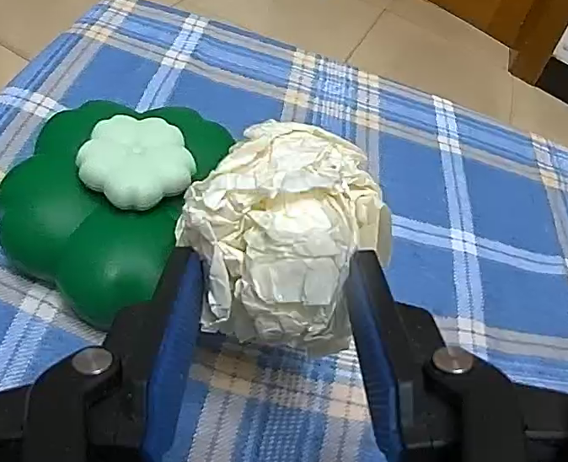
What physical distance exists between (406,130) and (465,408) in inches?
8.45

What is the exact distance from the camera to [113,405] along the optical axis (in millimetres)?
75

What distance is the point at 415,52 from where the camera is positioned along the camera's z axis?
1.466m

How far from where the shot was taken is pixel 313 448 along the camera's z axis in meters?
0.153

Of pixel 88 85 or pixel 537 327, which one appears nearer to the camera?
pixel 537 327

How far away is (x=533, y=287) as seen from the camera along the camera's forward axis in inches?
8.53

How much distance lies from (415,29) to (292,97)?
1.486m

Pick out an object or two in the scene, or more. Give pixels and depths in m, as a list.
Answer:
- crumpled paper ball (283,227): 0.115 m
- blue plaid cloth (498,214): 0.242 m
- dark green flower-shaped box (68,222): 0.151 m
- pale green flower-shaped lid (136,159): 0.158 m

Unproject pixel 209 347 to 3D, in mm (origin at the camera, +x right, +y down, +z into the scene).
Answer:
(-24, 39, 166)

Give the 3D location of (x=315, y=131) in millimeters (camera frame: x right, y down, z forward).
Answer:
(8, -26, 136)

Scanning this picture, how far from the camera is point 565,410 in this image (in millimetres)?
73

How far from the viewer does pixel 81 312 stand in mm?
151

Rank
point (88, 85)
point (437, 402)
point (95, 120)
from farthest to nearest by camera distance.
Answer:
point (88, 85) → point (95, 120) → point (437, 402)

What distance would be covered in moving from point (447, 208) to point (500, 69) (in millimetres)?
1557

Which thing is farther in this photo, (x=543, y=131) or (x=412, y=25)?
(x=412, y=25)

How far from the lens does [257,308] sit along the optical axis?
4.59 inches

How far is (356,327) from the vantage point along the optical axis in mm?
107

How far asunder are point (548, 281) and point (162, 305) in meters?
0.192
